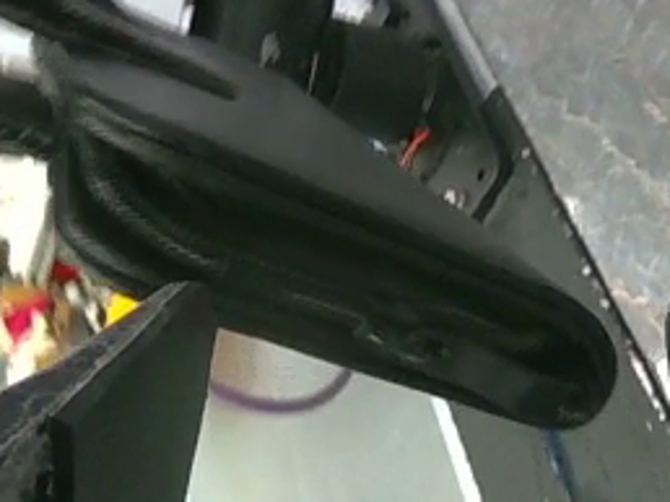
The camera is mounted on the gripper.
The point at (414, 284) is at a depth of 16.7 cm.
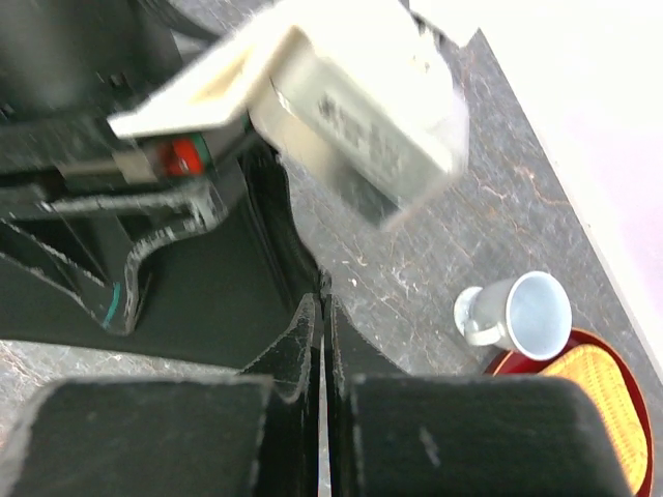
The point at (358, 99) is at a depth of 7.2 cm.
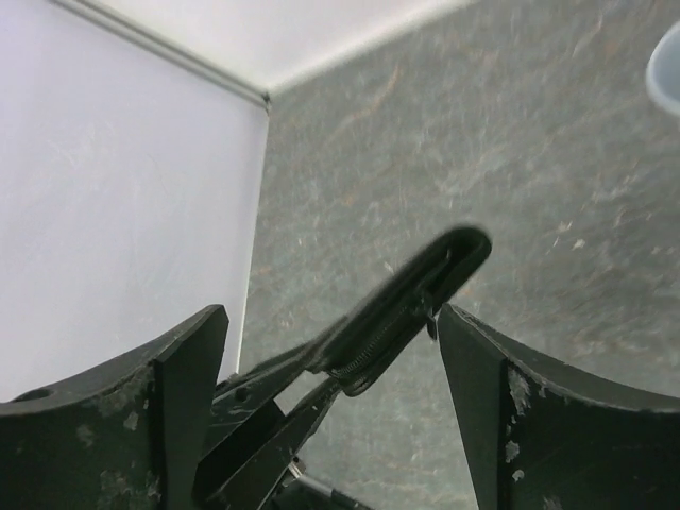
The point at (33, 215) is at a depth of 65.0 cm.
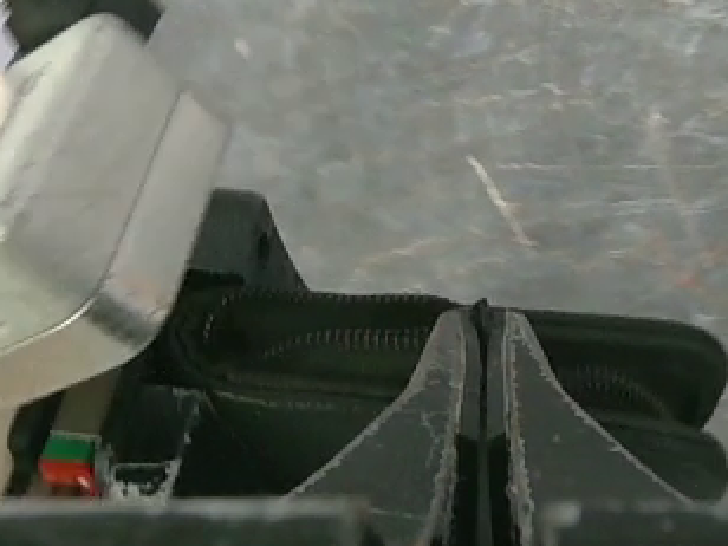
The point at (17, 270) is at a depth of 10.4 cm.
